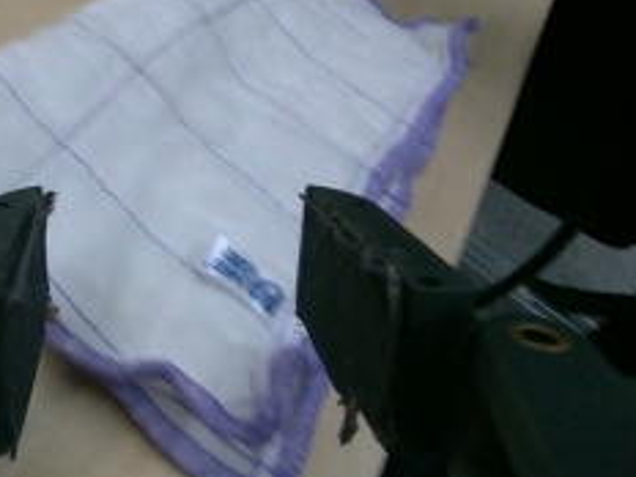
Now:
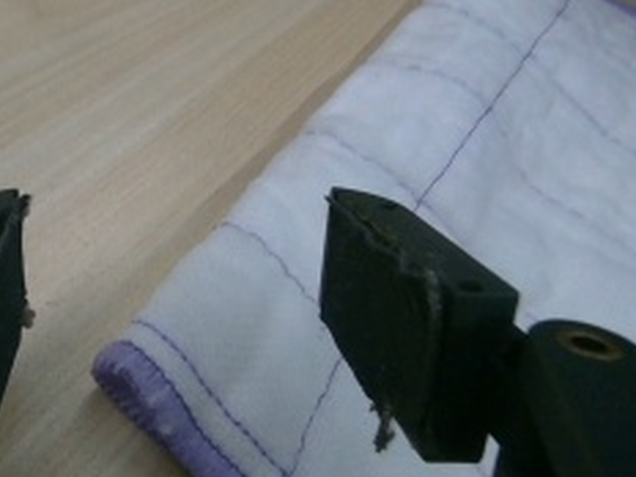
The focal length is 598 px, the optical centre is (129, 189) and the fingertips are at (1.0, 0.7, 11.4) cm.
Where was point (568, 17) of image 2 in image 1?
out of view
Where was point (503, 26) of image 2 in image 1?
out of view
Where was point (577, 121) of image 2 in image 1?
[285, 44]
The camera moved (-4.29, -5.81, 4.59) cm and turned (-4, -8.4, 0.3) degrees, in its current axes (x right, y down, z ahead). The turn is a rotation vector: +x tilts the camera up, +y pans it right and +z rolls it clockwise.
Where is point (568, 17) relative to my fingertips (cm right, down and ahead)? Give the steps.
Match in image 1: out of view, so can't triangulate
Depth ~ 22.1 cm
Right of the camera ~ 16.5 cm
Down from the camera ~ -6.4 cm
From the fingertips = (right, down, depth) - fingertips = (16.5, -6.4, 22.1) - (1.0, 0.7, 11.4) = (15.5, -7.1, 10.7) cm
Between the fingers? no
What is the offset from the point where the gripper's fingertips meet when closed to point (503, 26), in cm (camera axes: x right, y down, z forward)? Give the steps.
Match in image 1: out of view, so can't triangulate
Depth ~ 20.2 cm
Right of the camera ~ 12.8 cm
Down from the camera ~ -5.6 cm
From the fingertips = (right, down, depth) - fingertips = (12.8, -5.6, 20.2) - (1.0, 0.7, 11.4) = (11.8, -6.3, 8.8) cm
Between the fingers? no
